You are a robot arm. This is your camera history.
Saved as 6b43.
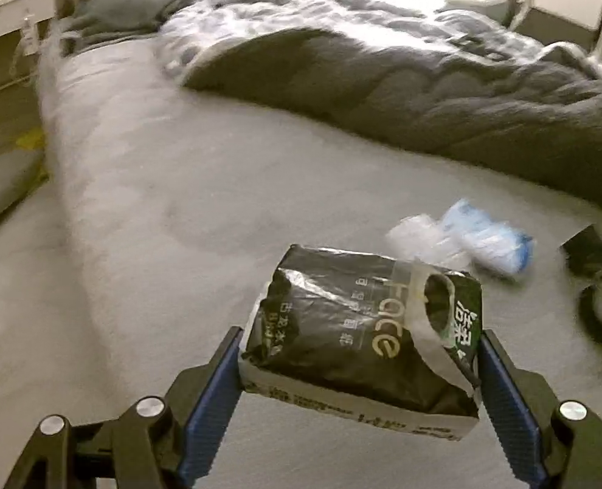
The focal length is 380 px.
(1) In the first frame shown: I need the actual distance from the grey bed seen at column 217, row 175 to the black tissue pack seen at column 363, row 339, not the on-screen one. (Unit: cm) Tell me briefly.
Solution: Approximately 26.7 cm.
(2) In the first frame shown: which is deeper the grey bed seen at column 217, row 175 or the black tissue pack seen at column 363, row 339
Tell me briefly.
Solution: I think the grey bed.
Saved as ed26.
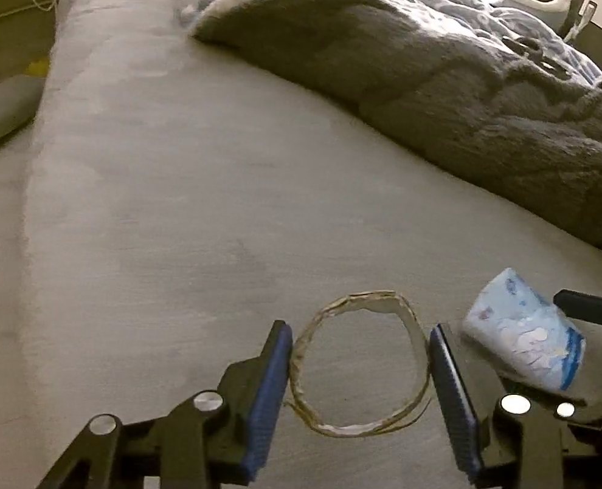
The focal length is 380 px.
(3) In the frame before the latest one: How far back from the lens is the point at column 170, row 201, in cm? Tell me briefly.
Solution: Depth: 30.5 cm.
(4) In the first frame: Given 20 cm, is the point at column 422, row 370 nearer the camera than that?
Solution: yes
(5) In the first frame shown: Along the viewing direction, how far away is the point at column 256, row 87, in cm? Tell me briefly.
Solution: That's 45.0 cm.
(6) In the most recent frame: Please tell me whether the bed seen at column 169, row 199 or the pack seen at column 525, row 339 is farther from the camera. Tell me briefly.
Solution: The bed is deeper.
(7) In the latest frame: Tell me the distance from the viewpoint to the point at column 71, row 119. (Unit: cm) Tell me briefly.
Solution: Maybe 27.8 cm.
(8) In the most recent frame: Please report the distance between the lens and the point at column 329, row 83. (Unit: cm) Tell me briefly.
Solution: Around 32.8 cm.
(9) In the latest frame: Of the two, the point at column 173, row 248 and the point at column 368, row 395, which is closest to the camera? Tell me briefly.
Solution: The point at column 368, row 395 sits closer.
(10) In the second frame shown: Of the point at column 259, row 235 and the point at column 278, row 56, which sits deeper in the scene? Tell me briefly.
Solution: Farther: the point at column 278, row 56
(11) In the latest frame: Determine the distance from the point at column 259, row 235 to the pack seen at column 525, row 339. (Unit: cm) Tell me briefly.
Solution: 16.1 cm
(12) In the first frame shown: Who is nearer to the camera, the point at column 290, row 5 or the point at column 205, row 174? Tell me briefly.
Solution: I'd say the point at column 205, row 174.
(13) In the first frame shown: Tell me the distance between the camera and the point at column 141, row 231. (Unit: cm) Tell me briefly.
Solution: Roughly 28.2 cm from the viewpoint.
